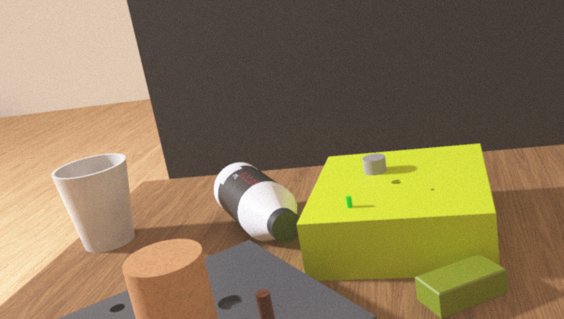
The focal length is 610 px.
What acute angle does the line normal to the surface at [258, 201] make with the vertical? 43 deg
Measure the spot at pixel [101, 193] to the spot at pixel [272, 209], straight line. 18 centimeters
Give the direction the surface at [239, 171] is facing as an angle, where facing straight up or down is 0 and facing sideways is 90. 9 deg
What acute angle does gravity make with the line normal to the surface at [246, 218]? 82 deg
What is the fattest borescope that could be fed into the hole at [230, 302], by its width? 2 centimeters
